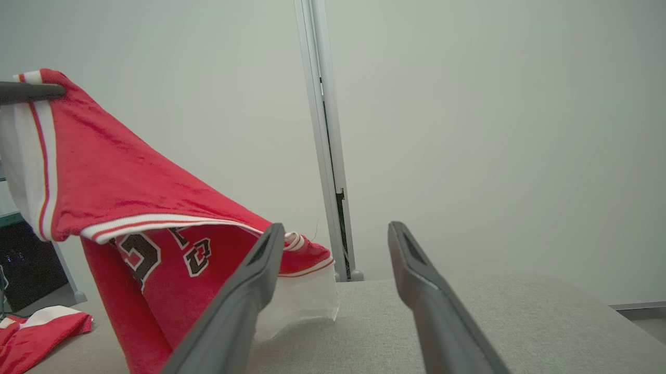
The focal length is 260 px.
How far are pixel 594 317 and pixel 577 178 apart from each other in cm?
47.1

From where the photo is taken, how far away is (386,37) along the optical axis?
61.9 cm

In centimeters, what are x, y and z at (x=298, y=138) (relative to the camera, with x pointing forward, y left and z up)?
(70.4, 9.4, 18.9)

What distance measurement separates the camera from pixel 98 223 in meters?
0.174

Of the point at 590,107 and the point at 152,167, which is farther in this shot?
the point at 590,107

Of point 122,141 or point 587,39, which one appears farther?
point 587,39

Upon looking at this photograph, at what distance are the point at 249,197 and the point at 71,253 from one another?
706 mm

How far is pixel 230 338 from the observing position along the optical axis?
0.063 metres

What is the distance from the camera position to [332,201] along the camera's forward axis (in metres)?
0.746

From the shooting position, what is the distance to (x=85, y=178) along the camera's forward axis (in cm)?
19.3

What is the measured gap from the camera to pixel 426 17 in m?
0.597

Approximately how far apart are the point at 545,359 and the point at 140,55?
104.3cm

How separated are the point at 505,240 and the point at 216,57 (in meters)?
0.928

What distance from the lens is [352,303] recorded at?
1.379 feet

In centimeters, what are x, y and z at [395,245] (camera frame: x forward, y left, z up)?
(9.3, -2.3, -1.4)

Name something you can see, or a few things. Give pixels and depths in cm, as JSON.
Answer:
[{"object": "red garment", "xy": [130, 171], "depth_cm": 21.7}, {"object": "grey cushion", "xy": [520, 311], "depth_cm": 35.5}]

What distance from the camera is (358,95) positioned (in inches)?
26.20

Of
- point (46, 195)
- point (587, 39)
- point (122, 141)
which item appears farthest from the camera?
point (587, 39)
